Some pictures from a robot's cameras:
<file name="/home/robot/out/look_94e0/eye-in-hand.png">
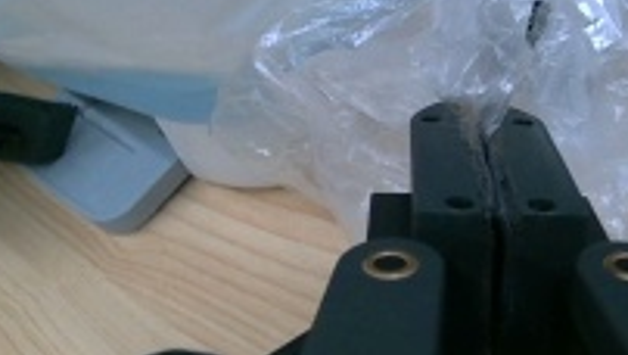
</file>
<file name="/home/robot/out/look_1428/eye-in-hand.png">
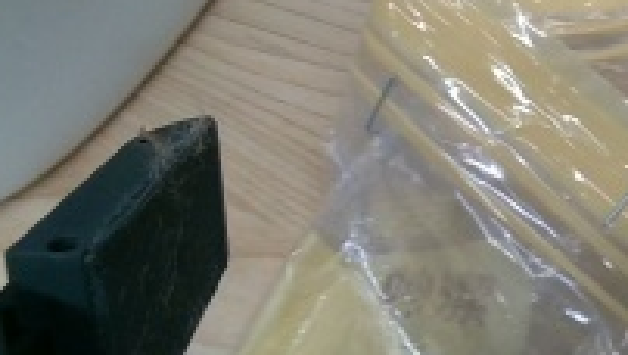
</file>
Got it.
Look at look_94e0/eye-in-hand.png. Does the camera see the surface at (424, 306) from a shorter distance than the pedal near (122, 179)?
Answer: Yes.
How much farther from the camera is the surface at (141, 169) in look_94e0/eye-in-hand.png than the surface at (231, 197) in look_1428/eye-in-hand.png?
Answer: 90 millimetres.
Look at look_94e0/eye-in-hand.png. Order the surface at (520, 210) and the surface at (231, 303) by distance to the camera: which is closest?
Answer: The surface at (520, 210).
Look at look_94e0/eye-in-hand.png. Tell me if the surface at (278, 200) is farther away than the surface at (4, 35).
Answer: Yes.
